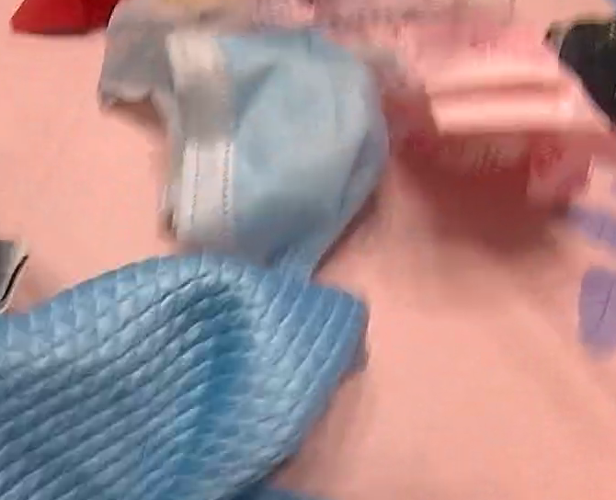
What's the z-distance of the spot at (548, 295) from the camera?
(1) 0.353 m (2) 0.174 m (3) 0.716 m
2
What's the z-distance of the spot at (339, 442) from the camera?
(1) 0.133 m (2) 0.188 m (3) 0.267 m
1
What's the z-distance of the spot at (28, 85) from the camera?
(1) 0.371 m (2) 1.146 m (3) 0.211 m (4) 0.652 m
3
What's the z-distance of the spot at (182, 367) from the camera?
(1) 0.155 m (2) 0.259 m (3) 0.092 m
3
